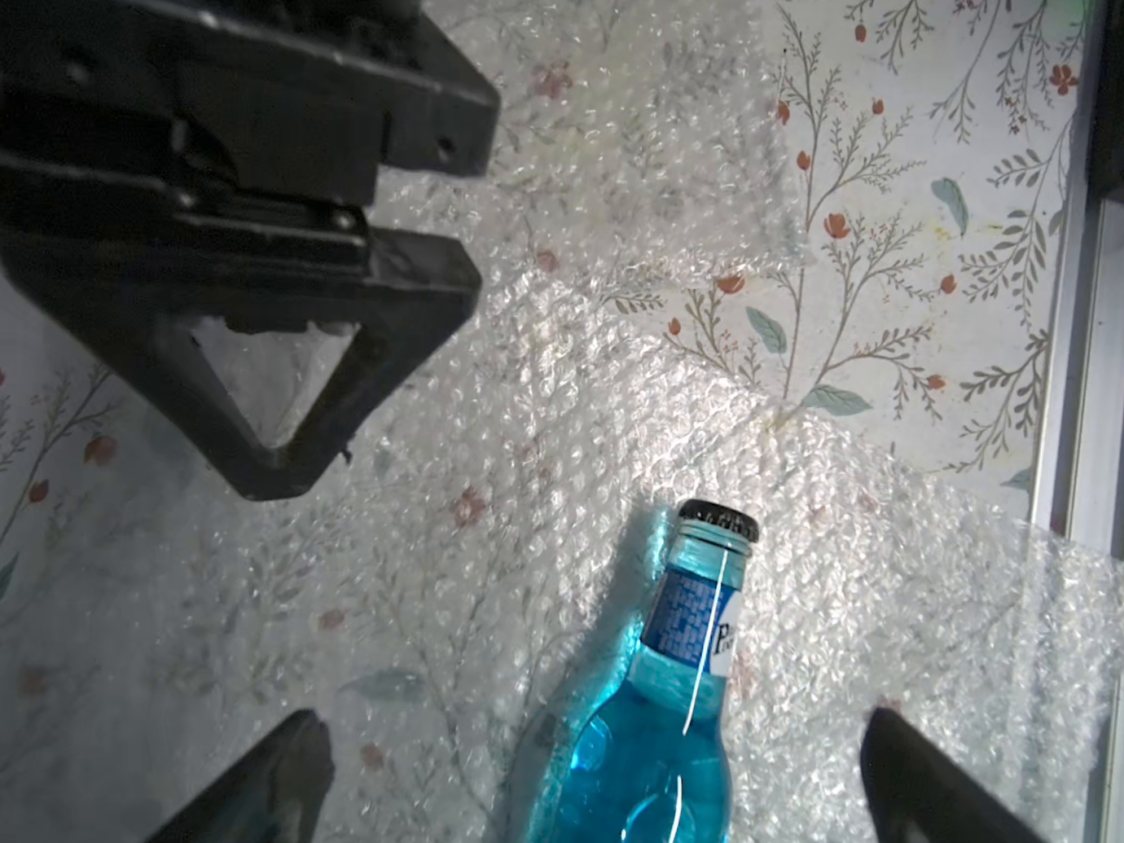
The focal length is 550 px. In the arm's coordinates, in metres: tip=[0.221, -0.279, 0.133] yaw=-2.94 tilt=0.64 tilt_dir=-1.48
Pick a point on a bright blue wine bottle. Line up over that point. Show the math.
Bright blue wine bottle: pixel (641, 822)
Where the gripper would land: (566, 621)
Error right in the picture ~ 0.020 m
Error up in the picture ~ -0.047 m
Picture right, in the arm's axes = (cos(yaw), sin(yaw)) = (cos(-2.94), sin(-2.94)) = (-0.980, -0.200)
Picture up, in the arm's axes = (-sin(yaw), cos(yaw)) = (0.200, -0.980)
Move = error right * picture right + error up * picture up = 0.020 * (-0.980, -0.200) + (-0.047) * (0.200, -0.980) = (-0.029, 0.042) m
New position = tip + move = (0.221, -0.279) + (-0.029, 0.042) = (0.192, -0.237) m
Length of the move = sqrt((-0.029)**2 + 0.042**2) = 0.051 m
Lined up to begin with (within 0.02 m)? 0.051 >= 0.02, so no
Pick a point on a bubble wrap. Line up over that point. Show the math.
Bubble wrap: pixel (630, 190)
Where the gripper would land: (566, 621)
Error right in the picture ~ 0.027 m
Error up in the picture ~ 0.169 m
Picture right, in the arm's axes = (cos(yaw), sin(yaw)) = (cos(-2.94), sin(-2.94)) = (-0.980, -0.200)
Picture up, in the arm's axes = (-sin(yaw), cos(yaw)) = (0.200, -0.980)
Move = error right * picture right + error up * picture up = 0.027 * (-0.980, -0.200) + 0.169 * (0.200, -0.980) = (0.007, -0.171) m
New position = tip + move = (0.221, -0.279) + (0.007, -0.171) = (0.228, -0.450) m
Length of the move = sqrt(0.007**2 + (-0.171)**2) = 0.171 m
Lined up to begin with (within 0.02 m)? 0.171 >= 0.02, so no
